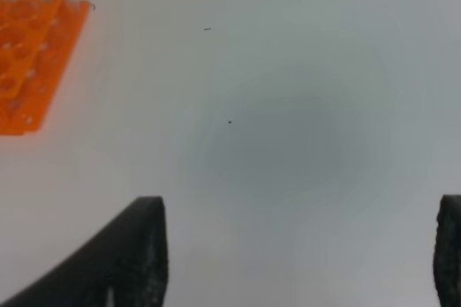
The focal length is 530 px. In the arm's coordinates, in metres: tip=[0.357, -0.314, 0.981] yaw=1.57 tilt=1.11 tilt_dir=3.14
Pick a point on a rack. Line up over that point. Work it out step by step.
Rack: pixel (31, 50)
Going straight down, the gripper lands: below the image
Gap right in the image ≈ -0.210 m
Gap up in the image ≈ 0.269 m
Image right, in the arm's axes = (cos(yaw), sin(yaw)) = (cos(1.57), sin(1.57)) = (0.001, 1.000)
Image up, in the arm's axes = (-sin(yaw), cos(yaw)) = (-1.000, 0.001)
Move = gap right × image right + gap up × image up = -0.210 × (0.001, 1.000) + 0.269 × (-1.000, 0.001) = (-0.269, -0.210) m
New position = tip + move = (0.357, -0.314) + (-0.269, -0.210) = (0.088, -0.524) m
Distance to move = √((-0.269)² + (-0.210)²) = 0.341 m
Already lined up (within 0.02 m)? 0.341 ≥ 0.02, so no
